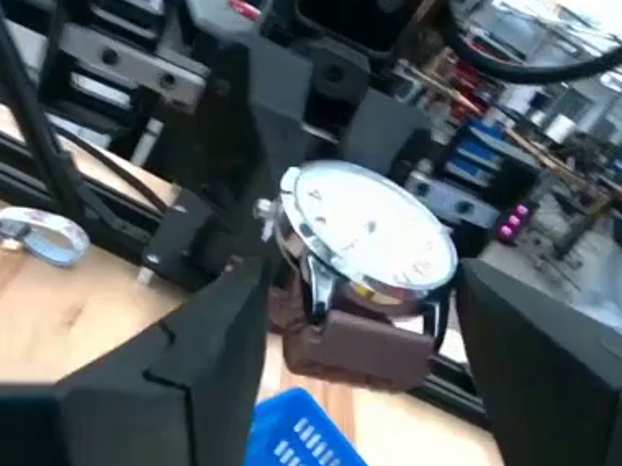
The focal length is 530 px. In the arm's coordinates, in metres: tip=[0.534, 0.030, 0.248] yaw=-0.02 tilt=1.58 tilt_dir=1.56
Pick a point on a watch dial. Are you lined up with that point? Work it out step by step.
Watch dial: pixel (365, 218)
Spot straight below the gripper: (365, 280)
Offset right in the picture ~ -0.008 m
Offset up in the picture ~ -0.003 m
Picture right, in the arm's axes = (cos(yaw), sin(yaw)) = (cos(-0.02), sin(-0.02)) = (1.000, -0.020)
Picture up, in the arm's axes = (-sin(yaw), cos(yaw)) = (0.020, 1.000)
Move = offset right * picture right + offset up * picture up = -0.008 * (1.000, -0.020) + (-0.003) * (0.020, 1.000) = (-0.008, -0.003) m
New position = tip + move = (0.534, 0.030) + (-0.008, -0.003) = (0.526, 0.027) m
Length of the move = sqrt((-0.008)**2 + (-0.003)**2) = 0.009 m
Lined up (within 0.02 m)? 0.009 < 0.02, so yes
